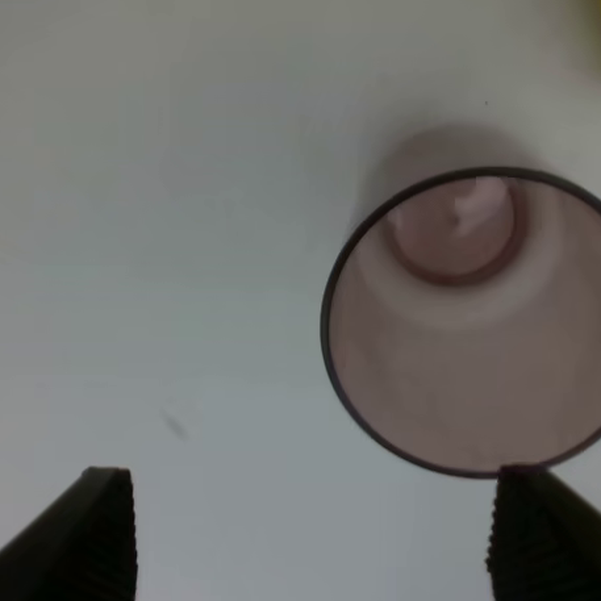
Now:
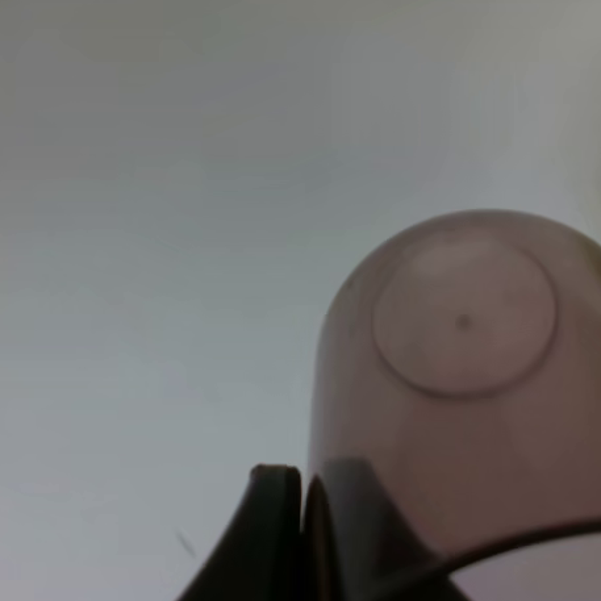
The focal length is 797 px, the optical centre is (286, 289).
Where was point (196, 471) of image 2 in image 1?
[182, 355]
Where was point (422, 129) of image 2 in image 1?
out of view
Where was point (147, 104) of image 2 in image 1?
out of view
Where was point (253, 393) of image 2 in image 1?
[226, 268]
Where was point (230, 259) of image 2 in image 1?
[186, 128]
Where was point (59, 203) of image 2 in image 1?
[18, 89]
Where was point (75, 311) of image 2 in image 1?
[47, 199]
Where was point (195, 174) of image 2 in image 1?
[140, 42]
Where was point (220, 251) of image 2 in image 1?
[175, 121]
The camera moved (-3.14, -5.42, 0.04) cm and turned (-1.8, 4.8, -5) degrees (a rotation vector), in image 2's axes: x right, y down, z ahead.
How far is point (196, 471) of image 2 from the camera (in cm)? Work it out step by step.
Same point in image 1: (182, 355)
Lens distortion: small
Corrected for the turn = (182, 355) rotated by (1.8, -4.8, 5) degrees = (109, 318)
Disparity in y = 318 − 471 = -153 px
Pixels from centre = 318 − 289 = 29 px
Depth = (focal length × move down − pixels from centre × move ahead) ÷ disparity = (797 × (-5.42) − 29 × 0.04) ÷ (-153) = (-4319.74 − 1.16) ÷ (-153) = -4320.9 ÷ (-153) = 28.2 cm
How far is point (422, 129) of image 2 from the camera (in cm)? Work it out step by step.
Same point in image 1: out of view, so can't triangulate
Depth by eye ≈ 23.3 cm
